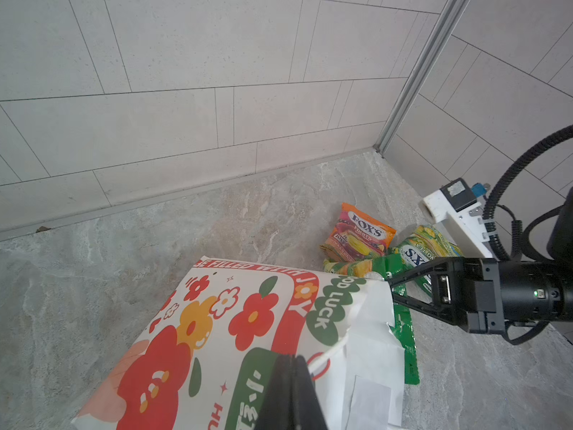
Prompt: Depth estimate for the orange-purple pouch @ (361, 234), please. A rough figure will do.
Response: About 55 cm.

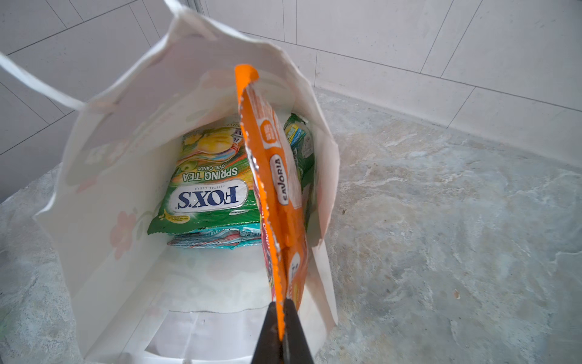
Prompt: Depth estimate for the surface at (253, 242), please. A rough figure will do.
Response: About 27 cm.

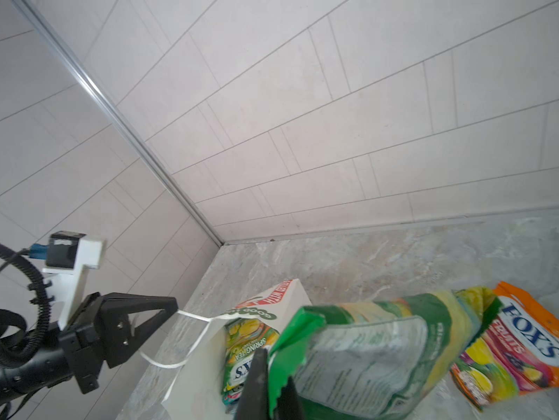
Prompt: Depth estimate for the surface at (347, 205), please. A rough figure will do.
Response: About 66 cm.

